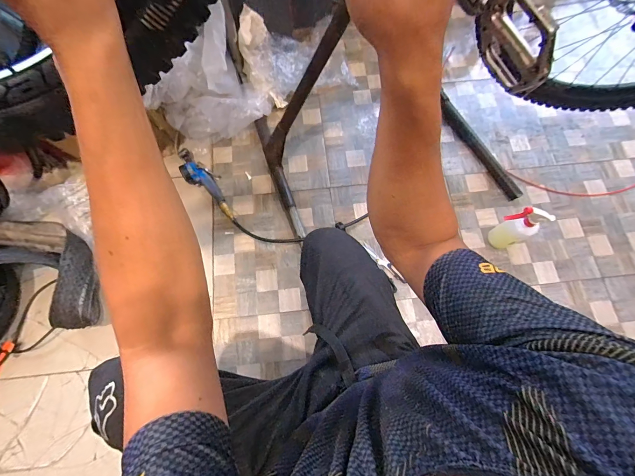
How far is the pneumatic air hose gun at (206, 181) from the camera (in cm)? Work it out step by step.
Endpoints: (179, 165), (234, 220)
Physical span ≈ 26.0 cm
Apparent span = √((234 - 179)² + (220 - 165)²) = 78 px
Focal length ≈ 310 px
Depth = focal length · physical span / apparent span = 310 · 26.0 / 78 = 103.3 cm
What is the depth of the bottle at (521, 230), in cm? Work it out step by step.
Endpoints: (488, 242), (547, 212)
Physical span ≈ 19.3 cm
Apparent span = √((547 - 488)² + (242 - 212)²) = 66 px
Depth = focal length · physical span / apparent span = 310 · 19.3 / 66 = 90.7 cm
